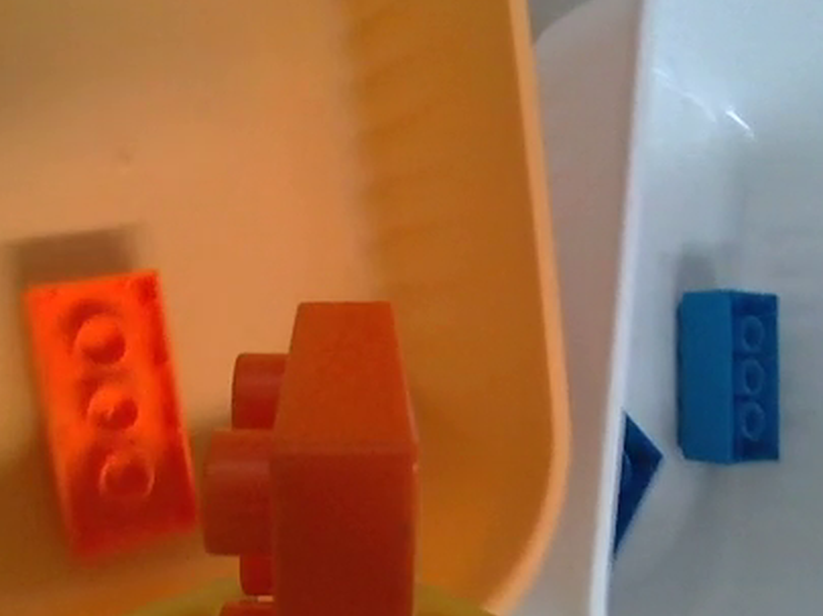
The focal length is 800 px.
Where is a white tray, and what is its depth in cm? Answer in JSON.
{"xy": [811, 82], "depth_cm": 30.7}
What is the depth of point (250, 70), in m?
0.222
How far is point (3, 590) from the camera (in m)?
0.187
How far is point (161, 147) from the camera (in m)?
0.209
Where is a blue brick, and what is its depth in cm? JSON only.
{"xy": [730, 373], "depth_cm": 29.1}
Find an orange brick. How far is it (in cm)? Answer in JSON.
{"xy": [342, 427], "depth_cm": 5.4}
